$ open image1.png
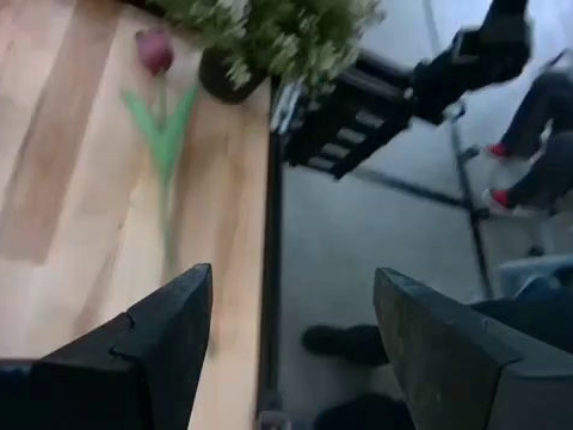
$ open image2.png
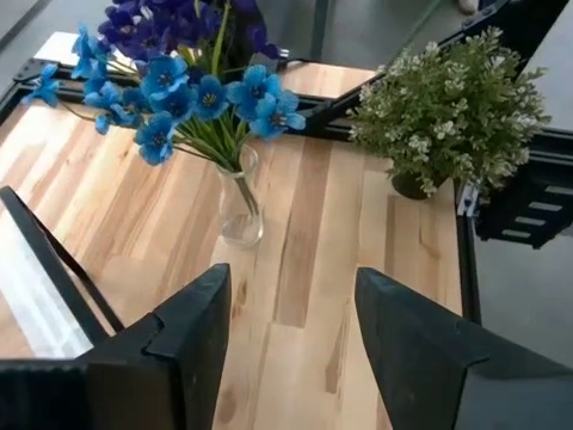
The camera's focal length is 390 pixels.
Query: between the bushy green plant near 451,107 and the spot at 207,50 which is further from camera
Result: the bushy green plant near 451,107
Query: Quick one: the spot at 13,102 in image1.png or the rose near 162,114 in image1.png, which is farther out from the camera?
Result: the rose near 162,114 in image1.png
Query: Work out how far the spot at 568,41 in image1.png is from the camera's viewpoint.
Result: 345.4 cm
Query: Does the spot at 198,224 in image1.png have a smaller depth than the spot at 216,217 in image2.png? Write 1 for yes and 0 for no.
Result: 1
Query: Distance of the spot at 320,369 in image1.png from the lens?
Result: 131.3 cm
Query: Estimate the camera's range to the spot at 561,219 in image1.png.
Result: 235.2 cm
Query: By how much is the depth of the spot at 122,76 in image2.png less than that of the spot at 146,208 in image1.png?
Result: 7.6 cm
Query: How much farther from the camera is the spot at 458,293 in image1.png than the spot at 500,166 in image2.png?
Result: 138.9 cm
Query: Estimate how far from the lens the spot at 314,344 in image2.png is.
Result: 44.6 cm
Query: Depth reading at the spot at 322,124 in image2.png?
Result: 60.1 cm
